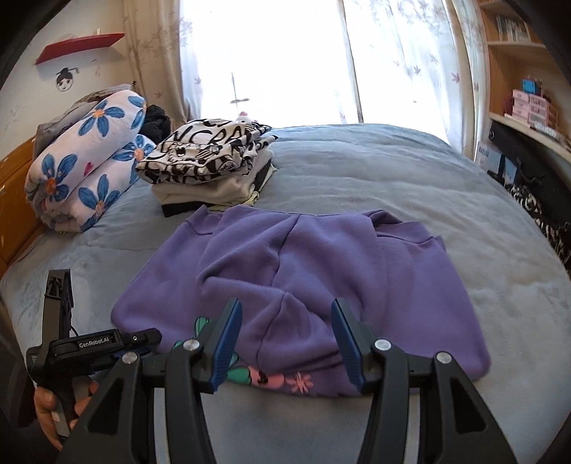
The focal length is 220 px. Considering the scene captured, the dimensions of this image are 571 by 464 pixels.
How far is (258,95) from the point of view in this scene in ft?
3.44

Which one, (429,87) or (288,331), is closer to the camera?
(288,331)

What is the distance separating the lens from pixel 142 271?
28.4cm

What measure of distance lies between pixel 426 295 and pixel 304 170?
0.45 metres

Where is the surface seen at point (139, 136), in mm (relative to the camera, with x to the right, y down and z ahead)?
(-663, -496, 728)

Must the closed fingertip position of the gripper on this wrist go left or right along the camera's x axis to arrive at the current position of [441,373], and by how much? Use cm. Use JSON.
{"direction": "right", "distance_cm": 5.4}

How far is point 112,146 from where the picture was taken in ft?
1.82

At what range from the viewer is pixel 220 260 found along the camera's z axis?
238 mm

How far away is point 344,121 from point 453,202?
854 millimetres

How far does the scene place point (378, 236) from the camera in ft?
0.98

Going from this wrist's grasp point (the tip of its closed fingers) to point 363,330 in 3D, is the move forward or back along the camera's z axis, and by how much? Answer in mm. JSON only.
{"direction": "back", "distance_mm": 47}

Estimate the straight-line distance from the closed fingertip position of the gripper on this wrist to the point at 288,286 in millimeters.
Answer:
90

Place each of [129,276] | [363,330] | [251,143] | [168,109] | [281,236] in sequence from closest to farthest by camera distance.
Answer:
[363,330]
[281,236]
[129,276]
[251,143]
[168,109]

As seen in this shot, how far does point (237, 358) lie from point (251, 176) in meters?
0.39

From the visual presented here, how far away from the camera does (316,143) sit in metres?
0.72

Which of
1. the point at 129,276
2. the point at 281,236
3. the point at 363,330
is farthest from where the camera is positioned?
the point at 129,276

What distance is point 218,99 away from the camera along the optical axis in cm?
108.1

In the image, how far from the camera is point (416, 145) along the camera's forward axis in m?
0.69

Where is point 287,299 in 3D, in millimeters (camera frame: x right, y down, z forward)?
(2, 49, 192)

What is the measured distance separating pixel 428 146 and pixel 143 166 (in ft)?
3.18

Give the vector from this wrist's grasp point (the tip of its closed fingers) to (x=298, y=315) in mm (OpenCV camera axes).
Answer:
(10, 26, 59)

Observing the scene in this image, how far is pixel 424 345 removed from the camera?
0.18 m

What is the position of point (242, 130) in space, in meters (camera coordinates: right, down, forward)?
(-0.110, -0.291, 0.488)

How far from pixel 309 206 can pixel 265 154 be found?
232mm

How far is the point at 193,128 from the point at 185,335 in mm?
516

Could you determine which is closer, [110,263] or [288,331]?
[288,331]
